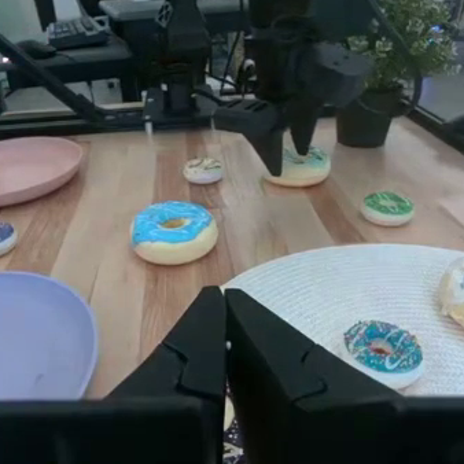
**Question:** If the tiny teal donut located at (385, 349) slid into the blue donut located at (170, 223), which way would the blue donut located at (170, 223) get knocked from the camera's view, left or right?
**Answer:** Left

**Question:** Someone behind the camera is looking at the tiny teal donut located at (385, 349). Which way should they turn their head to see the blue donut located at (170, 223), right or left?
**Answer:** Left

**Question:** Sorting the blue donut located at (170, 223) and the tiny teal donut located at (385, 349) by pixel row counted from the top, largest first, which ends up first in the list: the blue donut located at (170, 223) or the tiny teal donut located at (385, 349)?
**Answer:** The tiny teal donut

